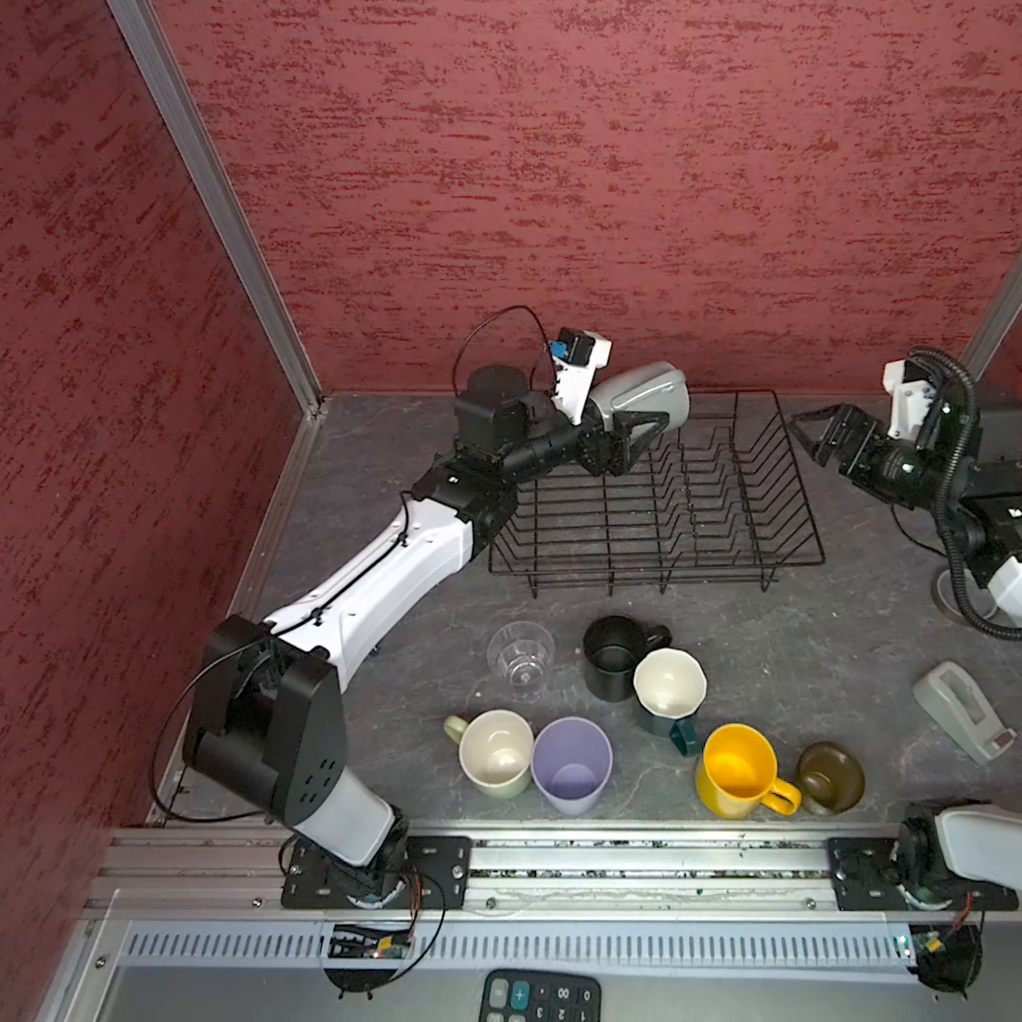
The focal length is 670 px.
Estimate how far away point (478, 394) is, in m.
0.61
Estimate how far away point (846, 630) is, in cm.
95.4
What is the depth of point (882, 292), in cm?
111.0
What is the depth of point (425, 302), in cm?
111.4
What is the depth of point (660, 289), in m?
1.09
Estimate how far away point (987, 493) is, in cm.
57.9
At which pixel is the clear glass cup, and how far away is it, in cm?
(521, 656), 91.5 cm
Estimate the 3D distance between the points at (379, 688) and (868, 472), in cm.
67.2
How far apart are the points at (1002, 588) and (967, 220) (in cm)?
70.7
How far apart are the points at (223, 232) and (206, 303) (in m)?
0.12
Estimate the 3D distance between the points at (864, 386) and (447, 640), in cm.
87.5
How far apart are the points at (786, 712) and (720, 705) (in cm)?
8.7
